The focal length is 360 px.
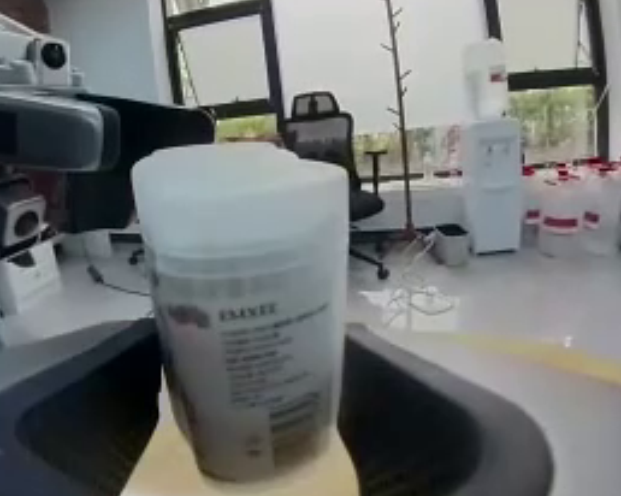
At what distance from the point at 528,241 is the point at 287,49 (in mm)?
2256

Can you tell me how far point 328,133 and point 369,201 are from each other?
0.657 metres

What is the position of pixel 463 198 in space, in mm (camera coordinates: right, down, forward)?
(1062, -305, 2468)

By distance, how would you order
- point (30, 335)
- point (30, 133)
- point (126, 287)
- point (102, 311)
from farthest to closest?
point (126, 287) → point (102, 311) → point (30, 335) → point (30, 133)

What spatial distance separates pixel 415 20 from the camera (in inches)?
93.69

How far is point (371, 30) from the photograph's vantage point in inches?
96.01

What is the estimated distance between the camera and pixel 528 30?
2.320 metres

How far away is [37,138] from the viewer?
12.0 cm

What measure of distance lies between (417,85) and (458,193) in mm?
879

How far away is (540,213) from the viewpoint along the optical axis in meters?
2.205

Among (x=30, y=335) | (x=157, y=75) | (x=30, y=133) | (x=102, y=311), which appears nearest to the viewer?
(x=30, y=133)

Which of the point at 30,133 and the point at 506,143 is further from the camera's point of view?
the point at 506,143

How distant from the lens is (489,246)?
2.319 metres

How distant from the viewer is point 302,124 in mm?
2468

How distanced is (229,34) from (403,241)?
2.144 m

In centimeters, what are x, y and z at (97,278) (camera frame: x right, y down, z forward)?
(-142.9, 26.7, 225.1)

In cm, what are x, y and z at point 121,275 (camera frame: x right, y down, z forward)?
(-130.1, 24.4, 236.0)

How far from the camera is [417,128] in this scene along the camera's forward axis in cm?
270.0

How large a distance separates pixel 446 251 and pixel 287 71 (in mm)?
1777

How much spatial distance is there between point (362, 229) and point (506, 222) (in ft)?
3.229

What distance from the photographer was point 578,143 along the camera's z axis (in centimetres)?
262.1

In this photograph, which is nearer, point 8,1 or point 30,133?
point 30,133

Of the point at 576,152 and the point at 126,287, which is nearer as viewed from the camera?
the point at 126,287
